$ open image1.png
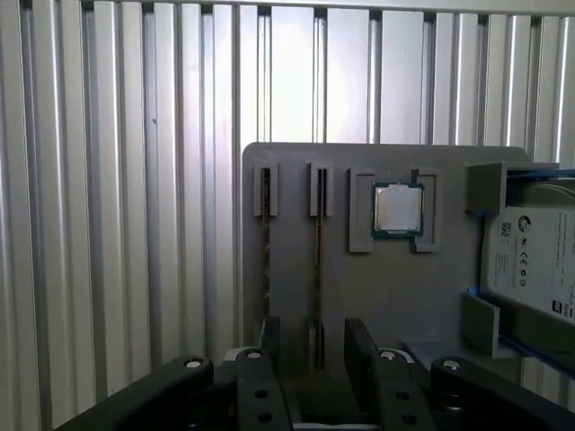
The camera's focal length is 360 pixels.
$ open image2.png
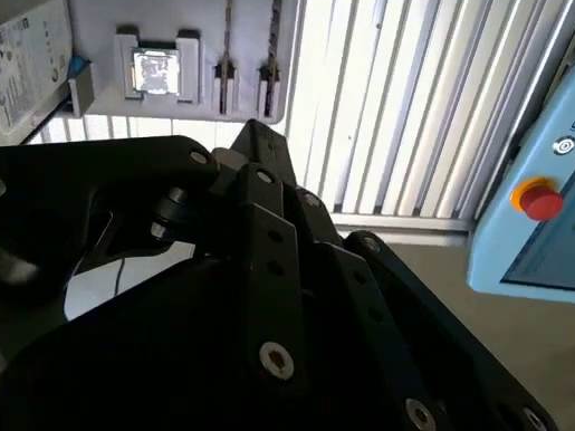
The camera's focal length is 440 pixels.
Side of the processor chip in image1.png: right.
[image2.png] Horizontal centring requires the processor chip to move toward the right.
